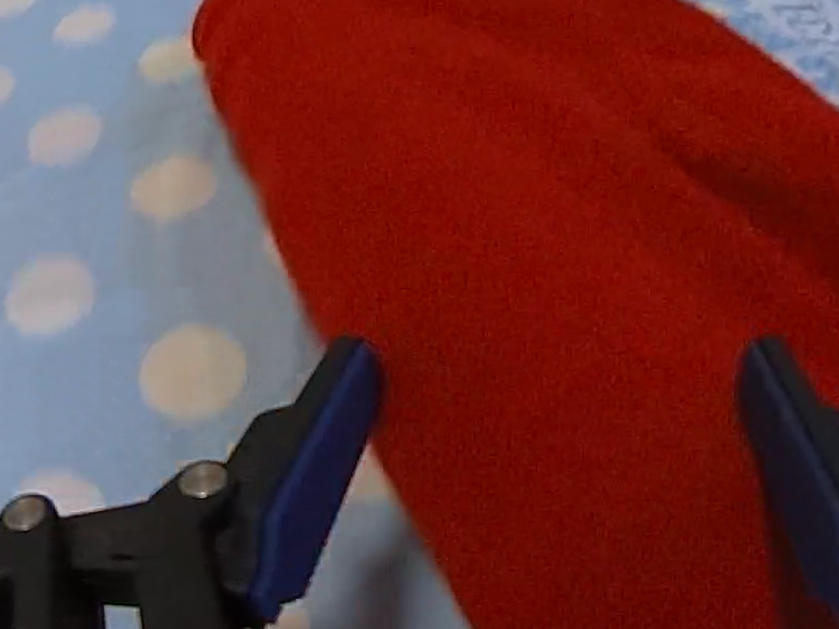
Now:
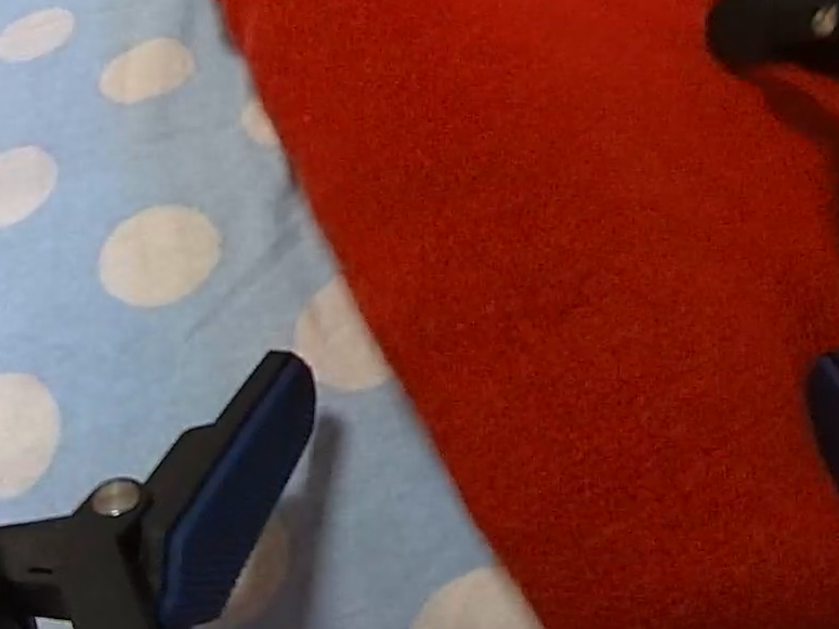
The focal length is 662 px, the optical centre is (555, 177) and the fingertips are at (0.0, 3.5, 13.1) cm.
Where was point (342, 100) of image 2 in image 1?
[351, 240]
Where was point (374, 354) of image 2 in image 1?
[379, 472]
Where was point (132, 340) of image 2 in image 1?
[172, 447]
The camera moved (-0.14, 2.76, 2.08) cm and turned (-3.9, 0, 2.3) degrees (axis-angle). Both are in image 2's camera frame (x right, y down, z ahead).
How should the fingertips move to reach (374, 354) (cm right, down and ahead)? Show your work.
Match in image 1: (379, 472)
Lens distortion: too large to triangulate
Depth by eye ≈ 13.4 cm
Right of the camera ≈ -3.9 cm
Down from the camera ≈ 3.8 cm
Offset = (right, down, depth) − fingertips = (-3.9, 3.8, 13.4) − (0.0, 3.5, 13.1) = (-3.9, 0.3, 0.3) cm
Between the fingers? maybe
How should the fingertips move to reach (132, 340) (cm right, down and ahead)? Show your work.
Match in image 1: (172, 447)
Lens distortion: too large to triangulate
Depth by eye ≈ 12.0 cm
Right of the camera ≈ -9.2 cm
Down from the camera ≈ 3.6 cm
Offset = (right, down, depth) − fingertips = (-9.2, 3.6, 12.0) − (0.0, 3.5, 13.1) = (-9.2, 0.1, -1.1) cm
Between the fingers? no
